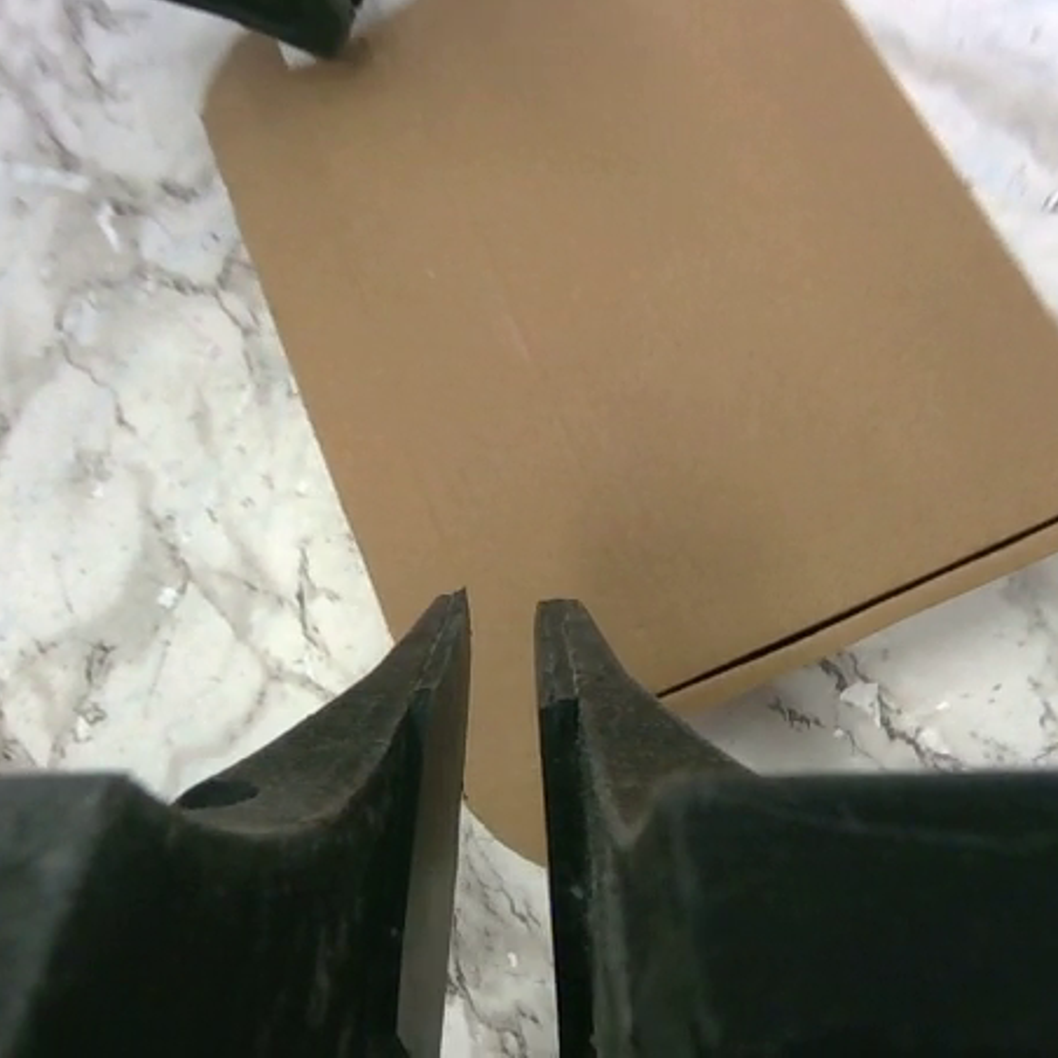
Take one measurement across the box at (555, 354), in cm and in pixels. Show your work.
Physical span ≈ 15.9 cm
Opposite edges: (335, 480), (931, 140)
Span in the image = √((931 - 335)² + (480 - 140)²) = 686 px
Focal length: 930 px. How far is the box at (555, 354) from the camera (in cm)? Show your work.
Distance from the camera = focal length × physical span / span in the image = 930 × 15.9 / 686 = 21.6 cm
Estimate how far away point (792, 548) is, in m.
0.196
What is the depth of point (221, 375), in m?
0.281
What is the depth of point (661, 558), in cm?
20.3
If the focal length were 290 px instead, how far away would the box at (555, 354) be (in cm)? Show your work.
Distance from the camera = focal length × physical span / span in the image = 290 × 15.9 / 686 = 6.7 cm
